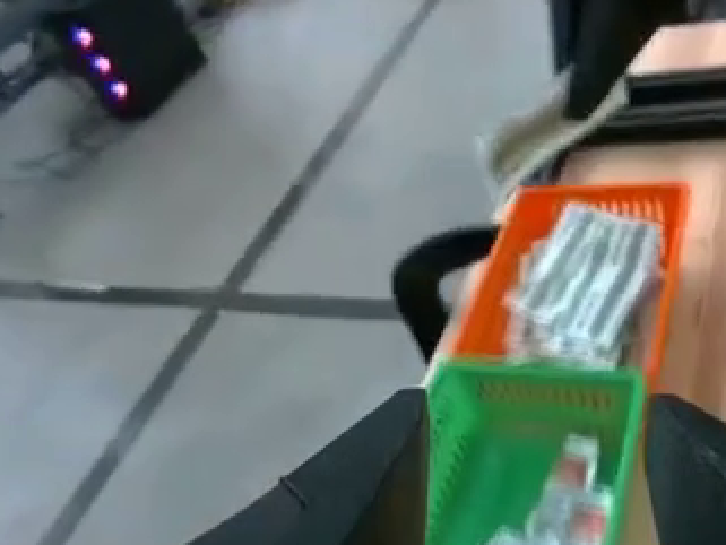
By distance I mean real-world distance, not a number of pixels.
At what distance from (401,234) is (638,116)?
1483 mm

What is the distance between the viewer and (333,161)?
246.8cm

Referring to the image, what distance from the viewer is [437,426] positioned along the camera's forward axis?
14.94 inches

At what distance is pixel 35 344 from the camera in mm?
2346

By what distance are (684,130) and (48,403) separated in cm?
195.0

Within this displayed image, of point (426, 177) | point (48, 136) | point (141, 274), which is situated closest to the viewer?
point (426, 177)

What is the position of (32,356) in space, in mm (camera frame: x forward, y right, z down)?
(2309, -949, 249)

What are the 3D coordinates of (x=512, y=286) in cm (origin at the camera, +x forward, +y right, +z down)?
(43.8, 9.1, 0.8)

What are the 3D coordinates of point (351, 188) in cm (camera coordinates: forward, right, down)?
(229.7, -2.5, -25.4)

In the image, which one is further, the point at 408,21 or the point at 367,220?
the point at 408,21

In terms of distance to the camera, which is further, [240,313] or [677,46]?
[240,313]

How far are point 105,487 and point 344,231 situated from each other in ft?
2.939

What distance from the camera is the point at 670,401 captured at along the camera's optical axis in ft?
0.312

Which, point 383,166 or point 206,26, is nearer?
point 383,166

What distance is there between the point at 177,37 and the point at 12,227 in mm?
1060

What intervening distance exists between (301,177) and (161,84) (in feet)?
3.930

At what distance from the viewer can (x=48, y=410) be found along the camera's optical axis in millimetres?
2077

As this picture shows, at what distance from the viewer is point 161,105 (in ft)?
11.056

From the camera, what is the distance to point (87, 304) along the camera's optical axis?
2.392 meters

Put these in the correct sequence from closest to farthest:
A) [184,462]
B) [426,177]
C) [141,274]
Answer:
[184,462]
[426,177]
[141,274]

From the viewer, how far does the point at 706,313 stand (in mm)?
413

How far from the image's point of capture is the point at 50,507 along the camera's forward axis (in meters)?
1.792

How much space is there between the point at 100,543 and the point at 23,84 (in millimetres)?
2435
